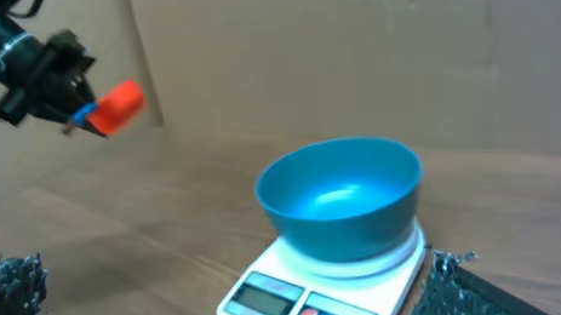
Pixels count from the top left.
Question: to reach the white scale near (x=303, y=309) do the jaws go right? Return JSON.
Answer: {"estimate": true}

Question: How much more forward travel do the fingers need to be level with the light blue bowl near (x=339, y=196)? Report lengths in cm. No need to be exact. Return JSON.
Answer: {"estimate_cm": 33}

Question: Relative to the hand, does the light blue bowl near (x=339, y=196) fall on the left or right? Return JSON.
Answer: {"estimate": "right"}

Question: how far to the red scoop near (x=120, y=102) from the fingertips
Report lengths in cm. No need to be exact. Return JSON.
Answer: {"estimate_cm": 33}

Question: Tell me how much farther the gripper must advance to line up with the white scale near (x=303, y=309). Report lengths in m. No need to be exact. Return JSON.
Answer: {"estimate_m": 0.19}

